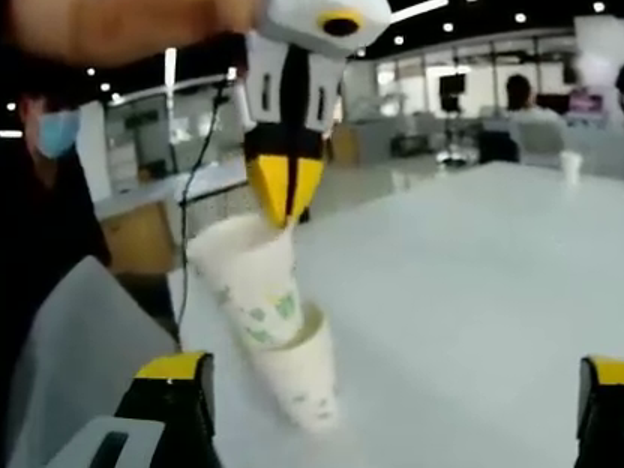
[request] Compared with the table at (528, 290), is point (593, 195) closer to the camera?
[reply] No.
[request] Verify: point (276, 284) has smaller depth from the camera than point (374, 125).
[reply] Yes.
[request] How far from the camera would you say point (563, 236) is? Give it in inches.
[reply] Roughly 17.6 inches.
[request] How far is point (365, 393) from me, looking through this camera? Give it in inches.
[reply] Roughly 10.8 inches.
